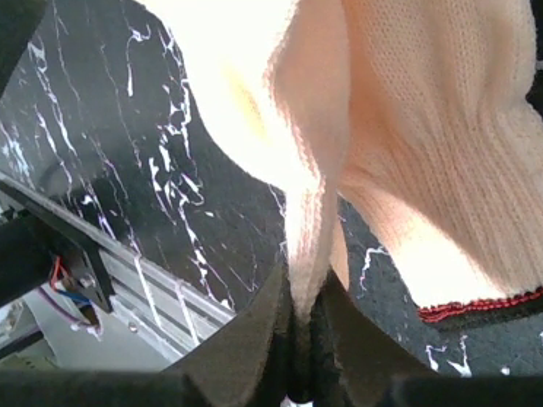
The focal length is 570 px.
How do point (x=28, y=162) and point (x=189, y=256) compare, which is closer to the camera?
point (x=189, y=256)

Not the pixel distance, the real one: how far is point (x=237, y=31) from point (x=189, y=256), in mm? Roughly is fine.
224

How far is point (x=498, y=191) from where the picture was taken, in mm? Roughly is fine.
122

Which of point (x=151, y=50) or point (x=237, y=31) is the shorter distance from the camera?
point (x=237, y=31)

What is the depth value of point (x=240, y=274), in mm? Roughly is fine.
285

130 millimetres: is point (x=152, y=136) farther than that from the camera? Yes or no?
Yes

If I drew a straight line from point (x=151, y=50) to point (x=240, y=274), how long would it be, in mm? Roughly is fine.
113

